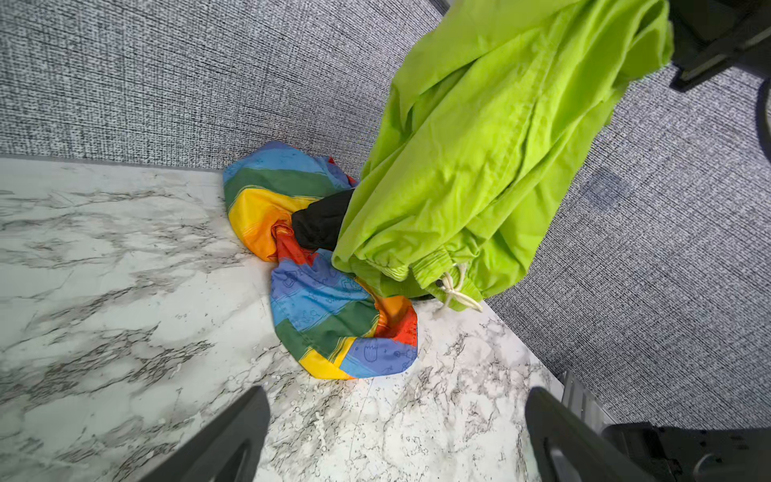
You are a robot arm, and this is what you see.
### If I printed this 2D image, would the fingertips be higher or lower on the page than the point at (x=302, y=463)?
In the 2D image, the fingertips appear higher than the point at (x=302, y=463).

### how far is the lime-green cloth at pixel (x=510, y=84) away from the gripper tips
195 millimeters, roughly.

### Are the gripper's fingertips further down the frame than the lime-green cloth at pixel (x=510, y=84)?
Yes.

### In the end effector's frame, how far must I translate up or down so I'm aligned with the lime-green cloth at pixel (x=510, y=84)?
Shift 98 millimeters up.

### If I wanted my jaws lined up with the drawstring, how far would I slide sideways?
I'd say 51 millimeters to the right.

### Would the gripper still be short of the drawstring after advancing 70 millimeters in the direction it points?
yes

